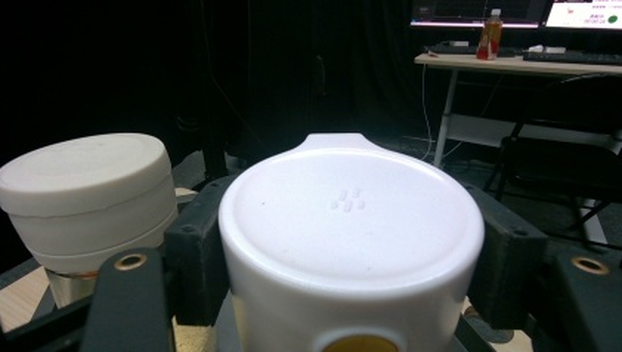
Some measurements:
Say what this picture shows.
A dark gripper is around a white, round-topped container, with another white-lidded container to the left and a desk with screens in the background.
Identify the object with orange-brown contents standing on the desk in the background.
It is a bottle that looks like a drink.
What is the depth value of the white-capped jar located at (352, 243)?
0.06 m
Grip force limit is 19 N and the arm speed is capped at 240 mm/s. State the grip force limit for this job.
The grip force limit is 19 N.
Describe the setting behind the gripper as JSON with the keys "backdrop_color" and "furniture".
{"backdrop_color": "black", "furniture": ["desk", "chair"]}
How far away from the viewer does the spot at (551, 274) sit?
0.07 m
